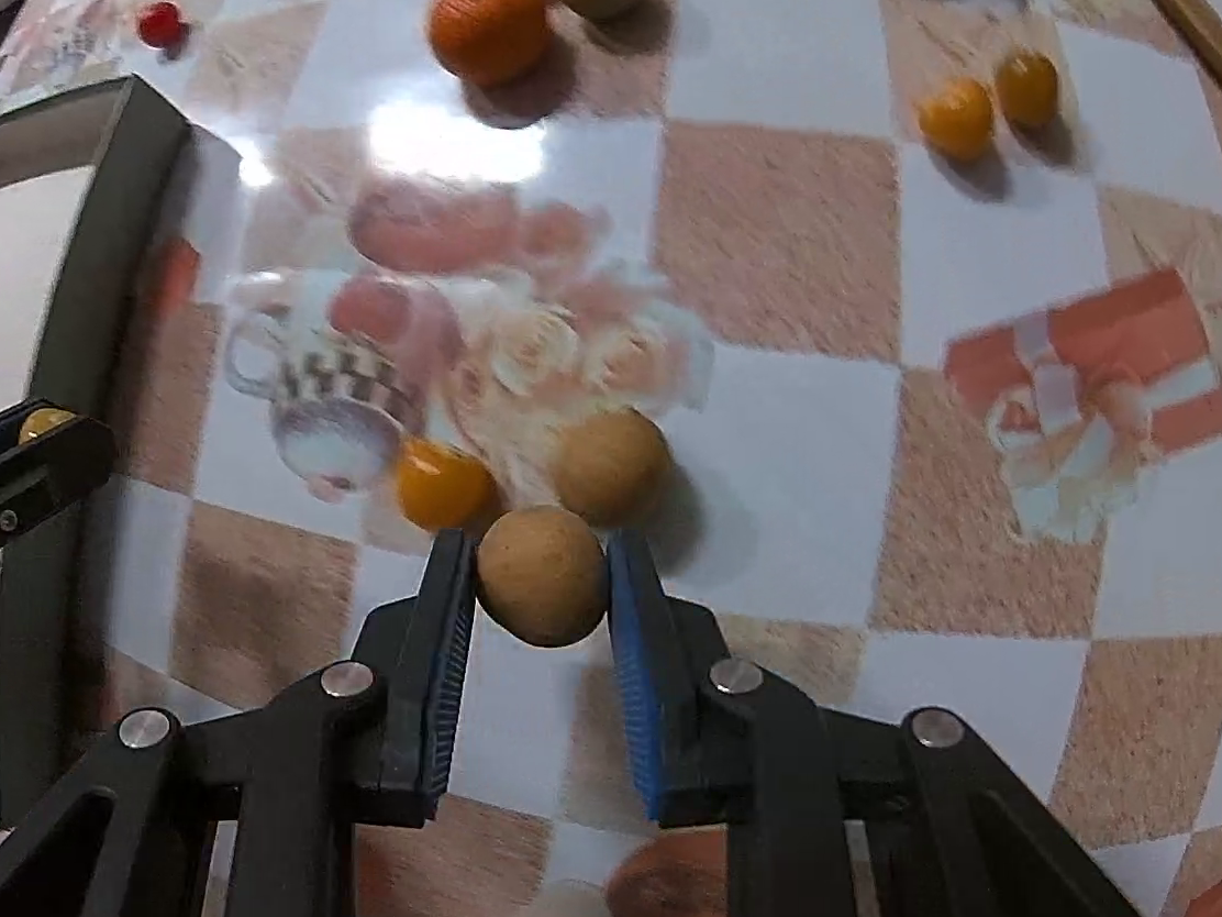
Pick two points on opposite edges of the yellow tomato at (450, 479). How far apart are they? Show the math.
Actual span: about 2.2 cm
Endpoints: (426, 531), (464, 451)
Span in pixels = sqrt((464 - 426)^2 + (531 - 451)^2) = 89 px
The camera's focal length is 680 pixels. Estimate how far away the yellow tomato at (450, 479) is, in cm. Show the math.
Depth = focal length * actual span / span in pixels = 680 * 2.2 / 89 = 16.8 cm
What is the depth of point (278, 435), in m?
0.189
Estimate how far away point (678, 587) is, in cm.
15.2
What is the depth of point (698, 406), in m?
0.159
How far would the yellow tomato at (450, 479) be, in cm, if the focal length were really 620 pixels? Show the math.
Depth = focal length * actual span / span in pixels = 620 * 2.2 / 89 = 15.3 cm
